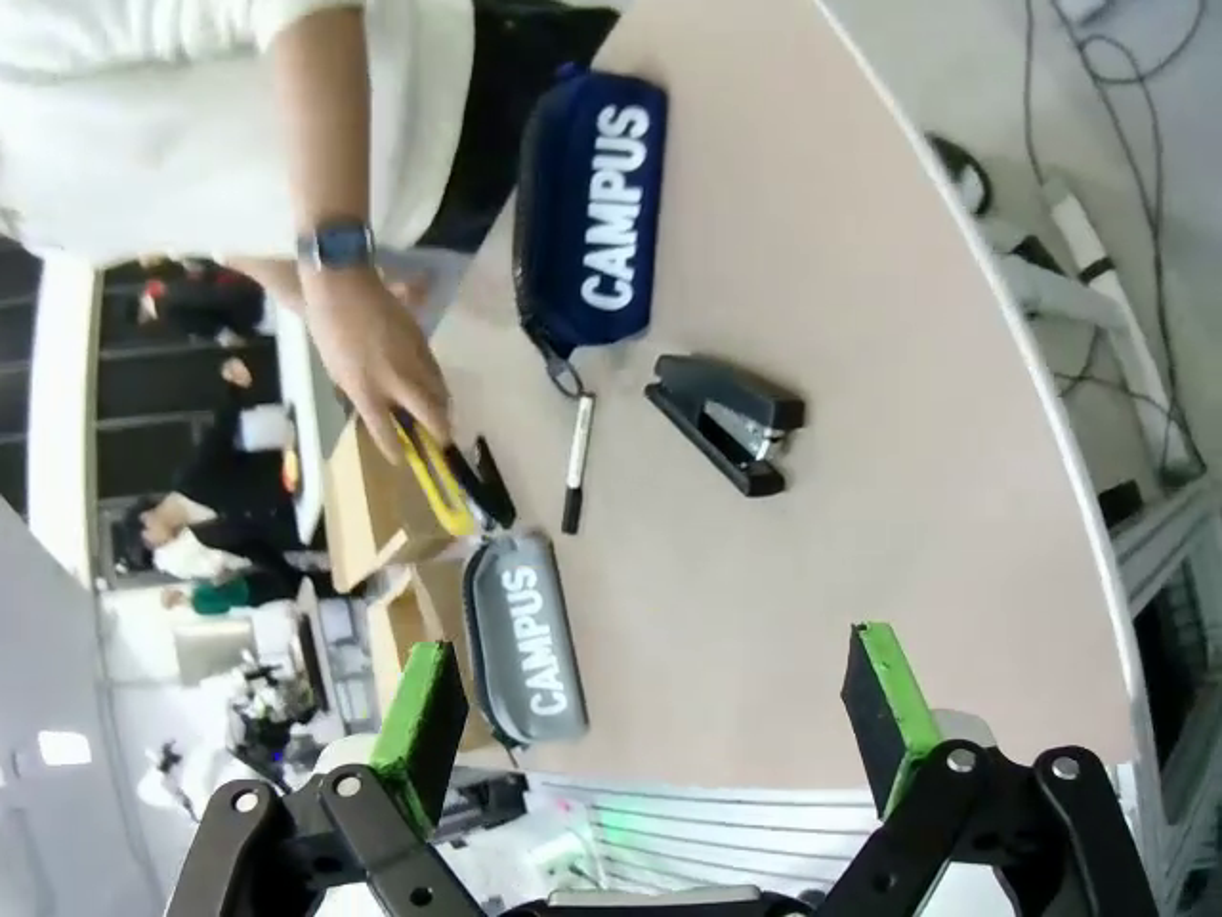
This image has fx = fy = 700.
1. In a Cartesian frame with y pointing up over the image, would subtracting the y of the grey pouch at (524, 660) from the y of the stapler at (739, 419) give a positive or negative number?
positive
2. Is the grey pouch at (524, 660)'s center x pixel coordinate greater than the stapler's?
no
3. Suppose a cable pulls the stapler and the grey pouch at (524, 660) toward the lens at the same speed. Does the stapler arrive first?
yes
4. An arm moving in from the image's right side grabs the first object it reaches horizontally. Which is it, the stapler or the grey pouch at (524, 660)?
the stapler
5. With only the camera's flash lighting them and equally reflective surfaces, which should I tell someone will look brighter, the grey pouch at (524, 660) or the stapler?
the stapler
